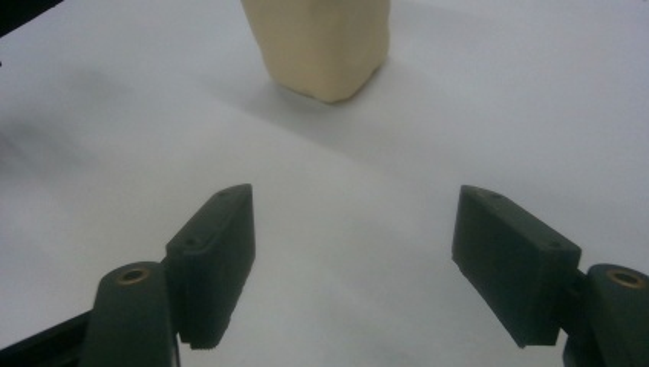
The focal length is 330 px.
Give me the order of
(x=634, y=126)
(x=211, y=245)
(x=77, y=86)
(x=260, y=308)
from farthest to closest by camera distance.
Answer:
(x=77, y=86)
(x=634, y=126)
(x=260, y=308)
(x=211, y=245)

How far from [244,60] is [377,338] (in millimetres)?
261

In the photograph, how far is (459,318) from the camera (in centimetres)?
16.8

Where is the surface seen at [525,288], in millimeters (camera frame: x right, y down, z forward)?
(44, 23, 72)

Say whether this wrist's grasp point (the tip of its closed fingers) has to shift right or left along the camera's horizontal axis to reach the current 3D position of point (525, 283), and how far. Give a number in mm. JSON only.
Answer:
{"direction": "right", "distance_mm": 35}

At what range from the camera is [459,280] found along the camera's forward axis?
17.9 centimetres

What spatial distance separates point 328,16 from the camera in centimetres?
19.6

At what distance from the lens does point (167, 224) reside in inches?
8.87

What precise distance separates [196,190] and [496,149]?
0.21 meters

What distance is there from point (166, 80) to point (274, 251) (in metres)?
0.21

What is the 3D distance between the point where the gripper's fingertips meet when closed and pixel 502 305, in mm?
53

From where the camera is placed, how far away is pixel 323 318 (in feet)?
0.59

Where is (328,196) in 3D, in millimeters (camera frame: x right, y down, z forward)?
(3, 9, 219)

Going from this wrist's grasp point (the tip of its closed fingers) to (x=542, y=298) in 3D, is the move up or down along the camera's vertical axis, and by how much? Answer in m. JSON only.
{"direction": "down", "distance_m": 0.018}

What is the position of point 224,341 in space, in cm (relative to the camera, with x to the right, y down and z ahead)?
(-5.4, 8.6, 18.0)

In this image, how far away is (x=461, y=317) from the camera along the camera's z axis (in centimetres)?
16.9

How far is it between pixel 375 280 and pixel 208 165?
14.7 cm

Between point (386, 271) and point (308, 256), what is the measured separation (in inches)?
1.82

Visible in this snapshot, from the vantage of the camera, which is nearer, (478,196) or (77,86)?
(478,196)

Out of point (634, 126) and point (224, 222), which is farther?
point (634, 126)

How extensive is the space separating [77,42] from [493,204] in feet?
1.52

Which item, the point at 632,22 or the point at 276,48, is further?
the point at 632,22

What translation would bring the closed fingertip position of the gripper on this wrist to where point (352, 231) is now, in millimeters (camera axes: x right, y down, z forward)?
(9, 23, 90)

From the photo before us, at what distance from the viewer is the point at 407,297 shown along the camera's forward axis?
7.00 inches

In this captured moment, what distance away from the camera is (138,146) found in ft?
0.89

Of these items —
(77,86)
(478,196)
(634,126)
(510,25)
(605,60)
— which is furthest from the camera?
(77,86)

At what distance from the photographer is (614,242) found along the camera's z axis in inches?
6.98
